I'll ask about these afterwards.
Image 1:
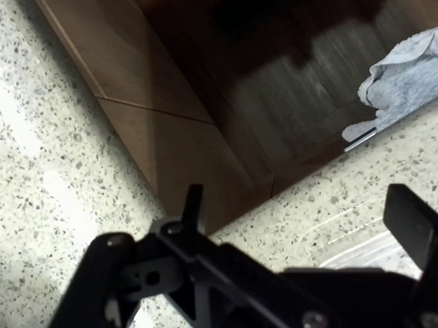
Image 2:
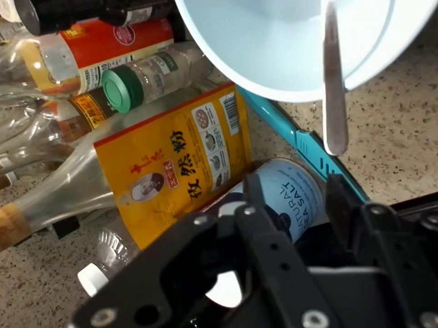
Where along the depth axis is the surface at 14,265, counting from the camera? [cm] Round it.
Depth: 43cm.

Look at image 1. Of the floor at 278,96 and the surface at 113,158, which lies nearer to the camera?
That's the surface at 113,158.

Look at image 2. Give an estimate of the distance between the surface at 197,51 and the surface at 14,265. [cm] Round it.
35cm

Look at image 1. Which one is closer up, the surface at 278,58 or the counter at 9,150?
Going with the counter at 9,150.

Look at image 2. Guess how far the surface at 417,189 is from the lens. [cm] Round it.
The depth is 28cm.

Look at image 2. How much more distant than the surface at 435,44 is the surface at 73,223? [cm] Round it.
Something like 14cm.

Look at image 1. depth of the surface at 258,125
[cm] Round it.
109cm or so.

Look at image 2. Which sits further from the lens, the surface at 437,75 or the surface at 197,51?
It's the surface at 197,51.

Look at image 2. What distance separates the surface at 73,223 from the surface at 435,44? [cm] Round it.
Close to 36cm.

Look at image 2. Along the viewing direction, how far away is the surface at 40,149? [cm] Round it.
35cm from the camera.

